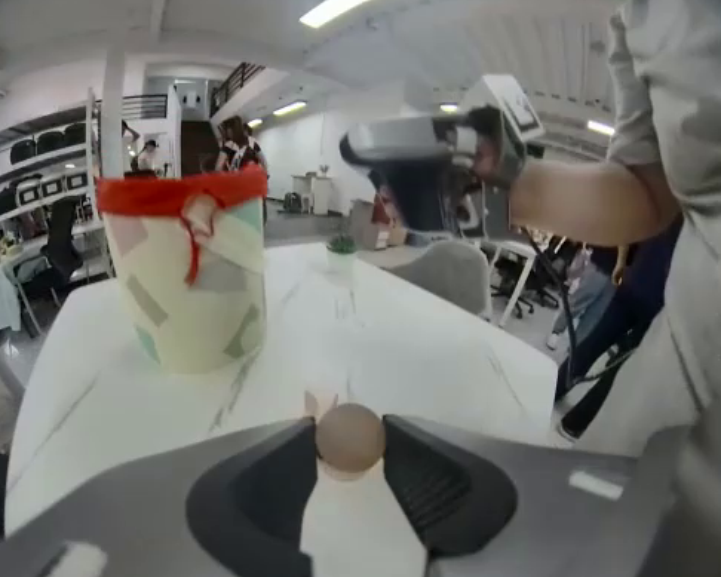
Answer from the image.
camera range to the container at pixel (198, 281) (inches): 6.7
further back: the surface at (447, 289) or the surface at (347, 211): surface at (347, 211)
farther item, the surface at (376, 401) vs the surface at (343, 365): surface at (343, 365)
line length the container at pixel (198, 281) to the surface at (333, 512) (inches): 8.8
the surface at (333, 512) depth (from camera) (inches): 4.8
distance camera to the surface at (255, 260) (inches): 9.1
